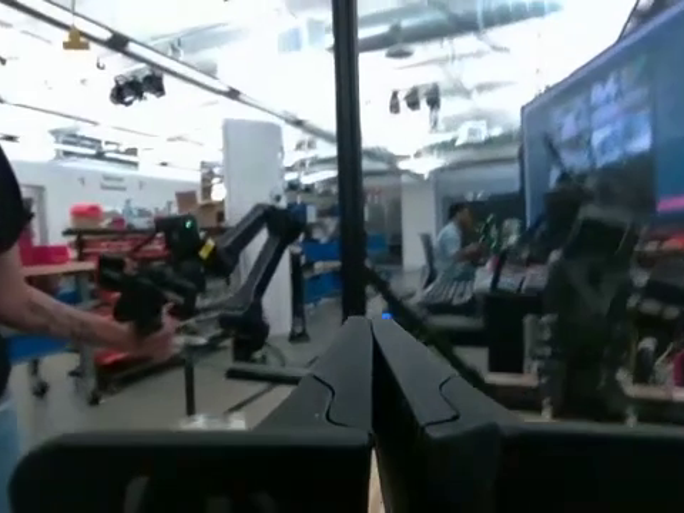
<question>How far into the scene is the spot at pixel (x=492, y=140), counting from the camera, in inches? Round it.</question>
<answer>164in</answer>
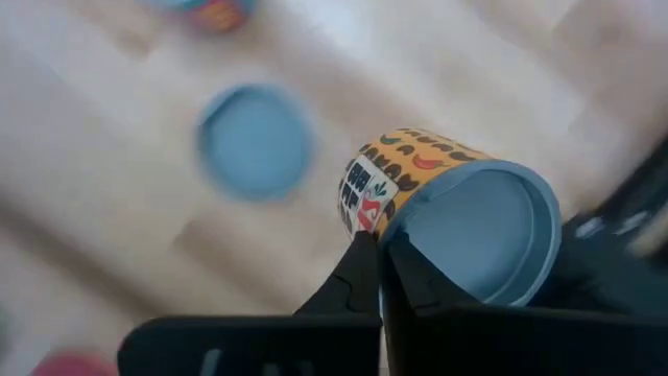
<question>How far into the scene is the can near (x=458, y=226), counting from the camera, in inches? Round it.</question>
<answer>5in</answer>
